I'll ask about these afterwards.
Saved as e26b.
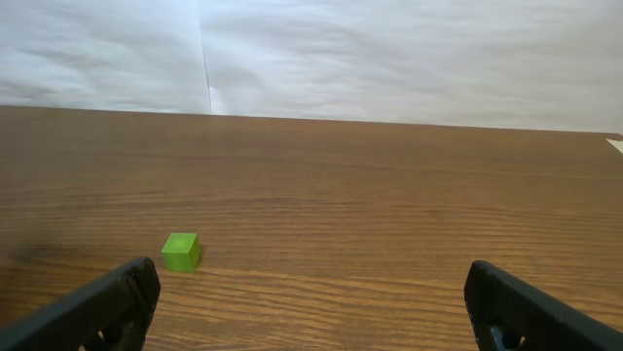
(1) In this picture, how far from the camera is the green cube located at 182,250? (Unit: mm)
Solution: 298
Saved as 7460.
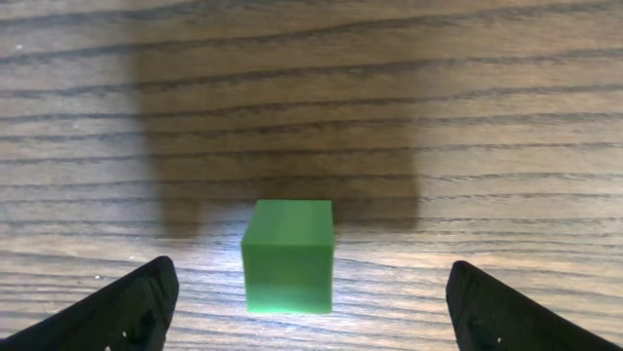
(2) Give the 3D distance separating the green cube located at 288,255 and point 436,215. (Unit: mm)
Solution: 60
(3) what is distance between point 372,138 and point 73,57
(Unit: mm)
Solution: 99
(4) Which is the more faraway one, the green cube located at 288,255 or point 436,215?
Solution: point 436,215
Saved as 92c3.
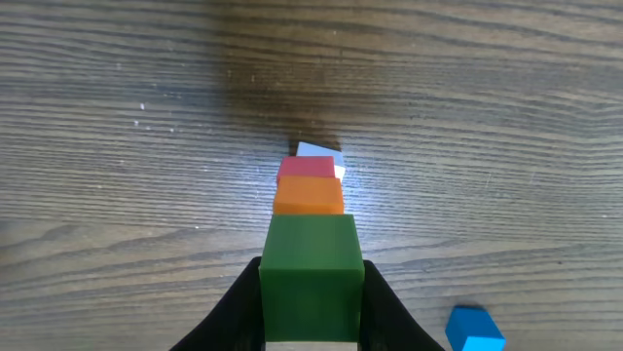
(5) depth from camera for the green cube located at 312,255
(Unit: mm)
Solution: 85
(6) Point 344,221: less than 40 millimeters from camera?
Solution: No.
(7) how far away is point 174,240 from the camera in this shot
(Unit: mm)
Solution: 213
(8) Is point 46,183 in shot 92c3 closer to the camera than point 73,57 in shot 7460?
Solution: No.
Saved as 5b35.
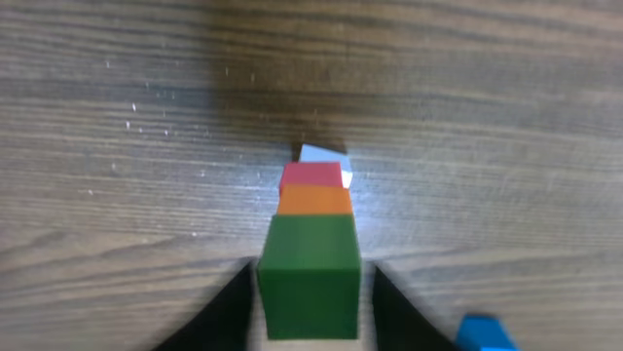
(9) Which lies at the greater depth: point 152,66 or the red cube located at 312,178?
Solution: point 152,66
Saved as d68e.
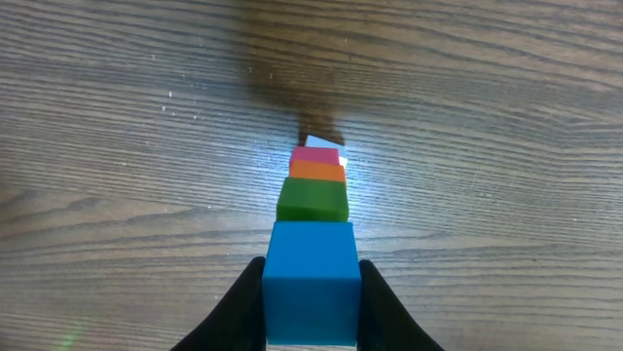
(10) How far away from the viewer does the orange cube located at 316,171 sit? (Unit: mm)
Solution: 144
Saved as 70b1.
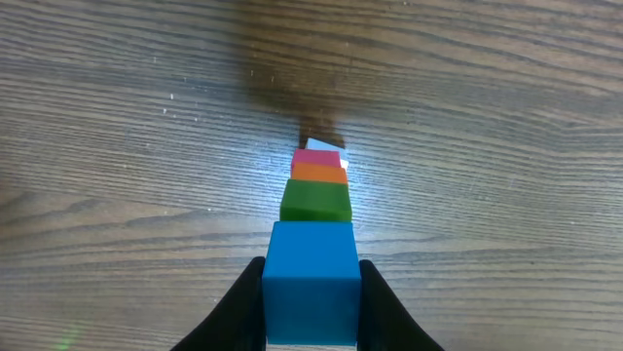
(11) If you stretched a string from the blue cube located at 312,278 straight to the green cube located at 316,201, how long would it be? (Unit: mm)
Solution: 43
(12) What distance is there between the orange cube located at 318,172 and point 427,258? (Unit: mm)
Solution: 144
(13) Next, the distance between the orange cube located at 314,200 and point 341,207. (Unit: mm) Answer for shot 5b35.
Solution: 11
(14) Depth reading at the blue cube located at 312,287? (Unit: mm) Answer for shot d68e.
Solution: 82
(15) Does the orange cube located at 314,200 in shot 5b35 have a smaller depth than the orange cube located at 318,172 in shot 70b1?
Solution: Yes.
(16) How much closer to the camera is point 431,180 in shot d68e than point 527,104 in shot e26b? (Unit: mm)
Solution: 383
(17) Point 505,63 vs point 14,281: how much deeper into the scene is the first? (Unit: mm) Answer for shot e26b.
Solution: 267
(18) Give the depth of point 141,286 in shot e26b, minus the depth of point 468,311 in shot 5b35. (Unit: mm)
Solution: -129
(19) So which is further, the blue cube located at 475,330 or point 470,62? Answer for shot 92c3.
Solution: blue cube located at 475,330
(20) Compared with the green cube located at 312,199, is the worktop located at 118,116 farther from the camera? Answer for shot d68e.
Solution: Yes.
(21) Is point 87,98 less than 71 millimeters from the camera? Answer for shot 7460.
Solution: No.
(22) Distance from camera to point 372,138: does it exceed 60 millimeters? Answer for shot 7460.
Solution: Yes.
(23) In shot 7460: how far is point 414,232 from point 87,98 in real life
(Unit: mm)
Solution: 123
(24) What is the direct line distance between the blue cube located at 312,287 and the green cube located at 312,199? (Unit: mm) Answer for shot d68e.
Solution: 45
